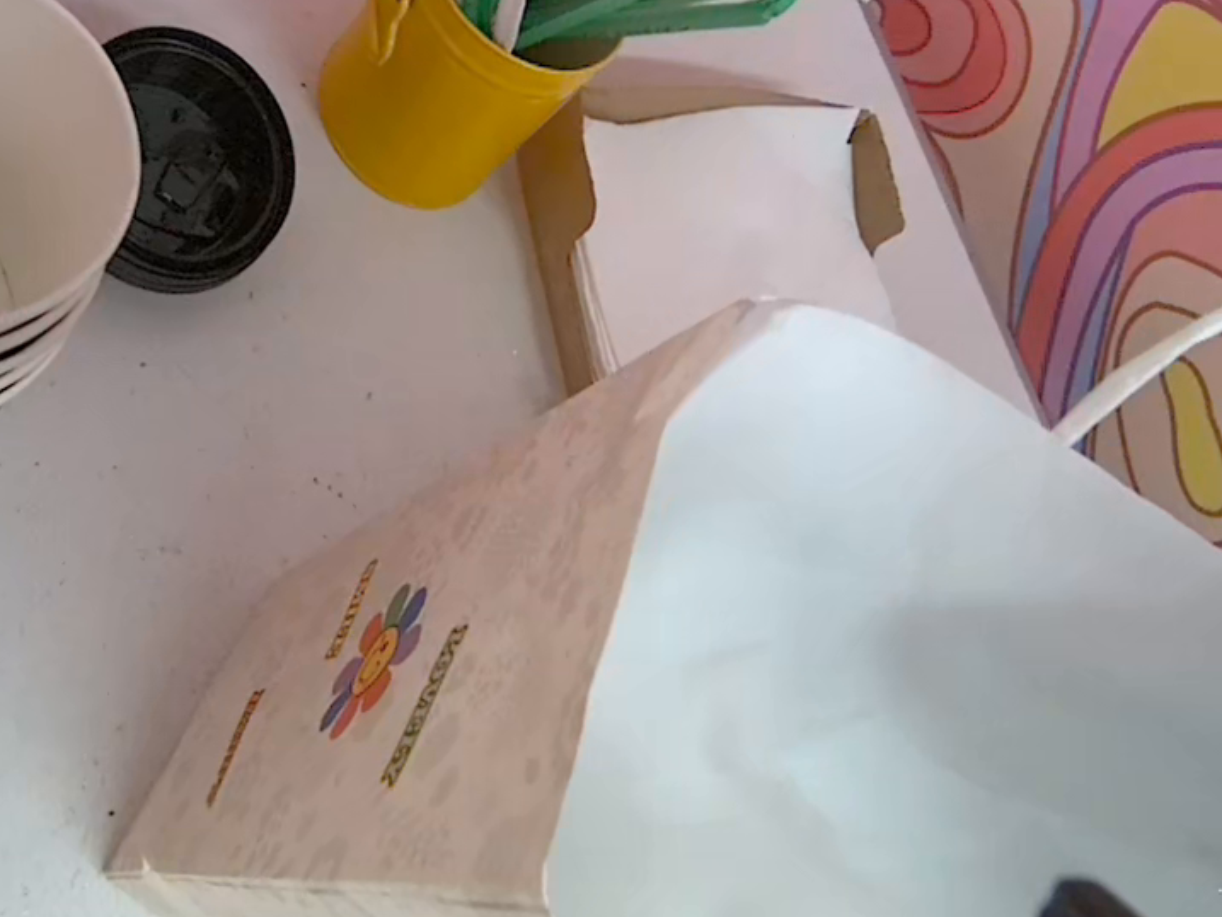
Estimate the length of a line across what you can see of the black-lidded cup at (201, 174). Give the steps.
Real size ≈ 9.4 cm
Edges: (199, 32), (203, 289)
Apparent size = √((203 - 199)² + (289 - 32)²) = 257 px
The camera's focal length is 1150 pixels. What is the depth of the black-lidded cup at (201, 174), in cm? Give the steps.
Depth = focal length · real size / apparent size = 1150 · 9.4 / 257 = 42.1 cm
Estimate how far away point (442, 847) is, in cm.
19.0
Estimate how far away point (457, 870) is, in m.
0.181
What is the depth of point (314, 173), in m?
0.509
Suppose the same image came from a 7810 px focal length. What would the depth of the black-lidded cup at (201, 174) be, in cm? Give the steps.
Depth = focal length · real size / apparent size = 7810 · 9.4 / 257 = 285.7 cm
